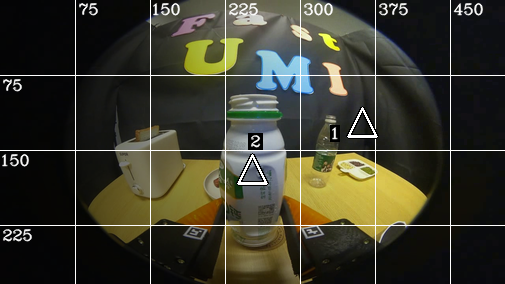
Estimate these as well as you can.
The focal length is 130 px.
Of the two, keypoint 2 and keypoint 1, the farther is keypoint 1.
